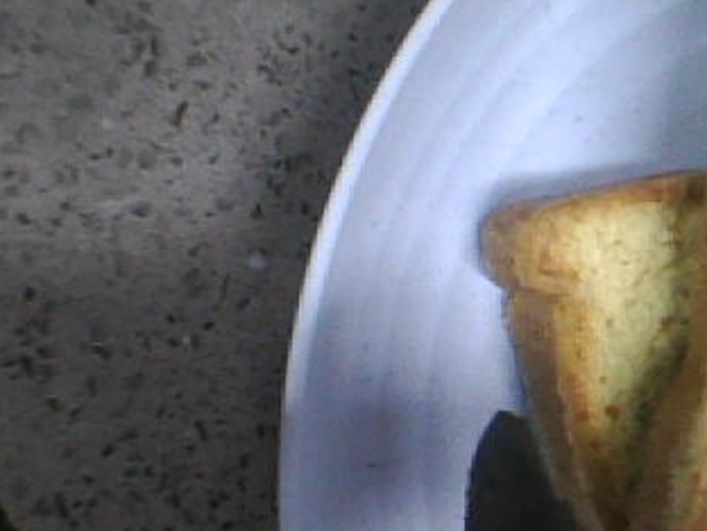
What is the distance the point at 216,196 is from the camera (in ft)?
0.581

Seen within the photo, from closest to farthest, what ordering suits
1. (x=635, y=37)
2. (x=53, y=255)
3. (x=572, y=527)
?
1. (x=572, y=527)
2. (x=53, y=255)
3. (x=635, y=37)

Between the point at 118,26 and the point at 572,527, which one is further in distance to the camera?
the point at 118,26

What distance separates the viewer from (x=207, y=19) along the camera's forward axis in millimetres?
177

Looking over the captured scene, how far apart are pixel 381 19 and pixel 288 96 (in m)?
0.020

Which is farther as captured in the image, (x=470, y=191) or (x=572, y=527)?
(x=470, y=191)

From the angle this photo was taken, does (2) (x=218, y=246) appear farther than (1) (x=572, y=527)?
Yes

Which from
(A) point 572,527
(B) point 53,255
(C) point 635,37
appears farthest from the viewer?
(C) point 635,37

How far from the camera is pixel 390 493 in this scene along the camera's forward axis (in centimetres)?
17.8

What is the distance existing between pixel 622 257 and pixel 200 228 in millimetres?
65

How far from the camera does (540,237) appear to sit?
0.169 meters

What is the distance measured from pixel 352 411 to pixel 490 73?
5.6cm

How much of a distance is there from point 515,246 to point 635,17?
0.160ft

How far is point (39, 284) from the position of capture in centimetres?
16.8

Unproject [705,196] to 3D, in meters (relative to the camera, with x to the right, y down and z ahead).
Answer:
(0.054, -0.010, 0.177)

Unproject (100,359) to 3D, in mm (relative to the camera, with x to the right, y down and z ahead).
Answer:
(-40, 15, 171)

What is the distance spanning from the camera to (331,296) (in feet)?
0.509

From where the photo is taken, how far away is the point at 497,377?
0.186m

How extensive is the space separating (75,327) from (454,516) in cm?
6.9

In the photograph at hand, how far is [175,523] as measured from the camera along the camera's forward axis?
0.572ft

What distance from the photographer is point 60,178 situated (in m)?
0.170

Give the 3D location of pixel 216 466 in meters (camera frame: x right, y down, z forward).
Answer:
(-0.022, 0.032, 0.176)

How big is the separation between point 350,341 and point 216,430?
2.8cm
